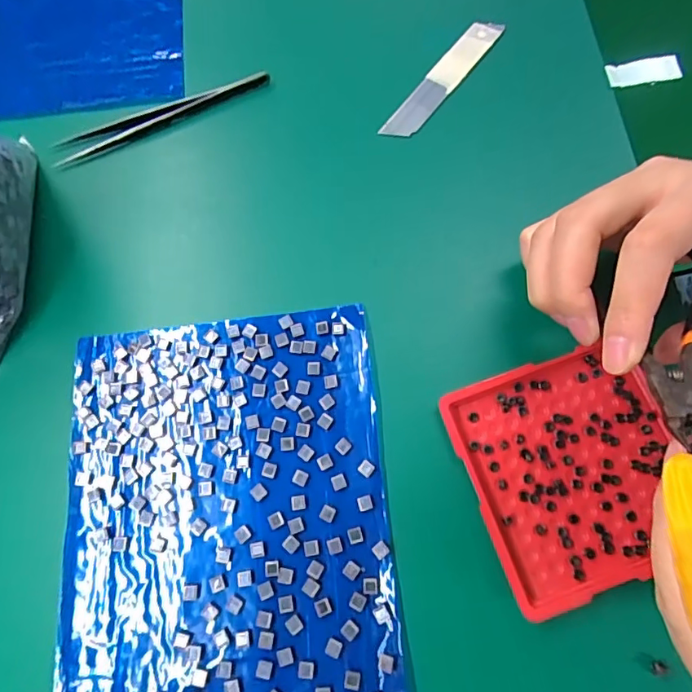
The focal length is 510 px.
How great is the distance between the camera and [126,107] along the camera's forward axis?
301 millimetres

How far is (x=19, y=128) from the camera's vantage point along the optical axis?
0.304m

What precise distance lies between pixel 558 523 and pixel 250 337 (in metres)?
0.170

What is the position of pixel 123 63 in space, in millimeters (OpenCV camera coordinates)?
(-138, -175, 313)

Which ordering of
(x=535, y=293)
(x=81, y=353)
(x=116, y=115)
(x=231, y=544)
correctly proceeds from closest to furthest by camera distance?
(x=535, y=293)
(x=231, y=544)
(x=81, y=353)
(x=116, y=115)

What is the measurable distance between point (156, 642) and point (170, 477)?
6.9 cm

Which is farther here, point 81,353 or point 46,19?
point 46,19

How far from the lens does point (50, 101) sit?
1.014 ft

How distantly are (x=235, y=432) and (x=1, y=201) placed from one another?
155 mm

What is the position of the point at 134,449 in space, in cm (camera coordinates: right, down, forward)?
(-10.2, 5.0, 25.2)

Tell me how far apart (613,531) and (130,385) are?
238 millimetres

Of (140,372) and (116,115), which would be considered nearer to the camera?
(140,372)

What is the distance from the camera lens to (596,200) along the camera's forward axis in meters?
0.181

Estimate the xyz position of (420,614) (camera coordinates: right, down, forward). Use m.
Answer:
(0.033, 0.116, 0.224)

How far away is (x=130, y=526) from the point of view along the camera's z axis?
0.798ft

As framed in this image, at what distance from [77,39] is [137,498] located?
0.282 m

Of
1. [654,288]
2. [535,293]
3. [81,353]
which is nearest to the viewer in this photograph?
[654,288]

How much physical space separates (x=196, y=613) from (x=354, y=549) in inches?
2.95

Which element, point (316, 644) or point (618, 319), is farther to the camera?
point (316, 644)

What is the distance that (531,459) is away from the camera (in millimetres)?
233

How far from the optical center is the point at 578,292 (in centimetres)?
18.4

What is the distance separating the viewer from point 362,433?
24.2cm

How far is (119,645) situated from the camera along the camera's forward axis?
0.760 feet
